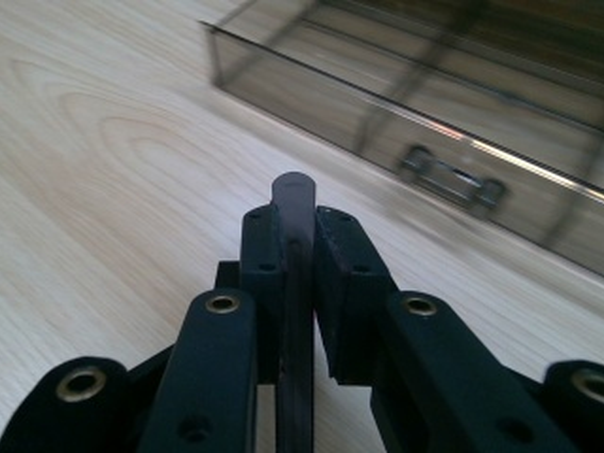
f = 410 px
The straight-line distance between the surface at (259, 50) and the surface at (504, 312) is 12 cm.
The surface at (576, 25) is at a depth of 22 cm.
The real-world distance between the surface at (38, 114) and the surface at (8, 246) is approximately 7 cm.
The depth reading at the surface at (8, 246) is 14 cm.
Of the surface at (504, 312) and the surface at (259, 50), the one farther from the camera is the surface at (259, 50).
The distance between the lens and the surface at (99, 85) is 19 cm.
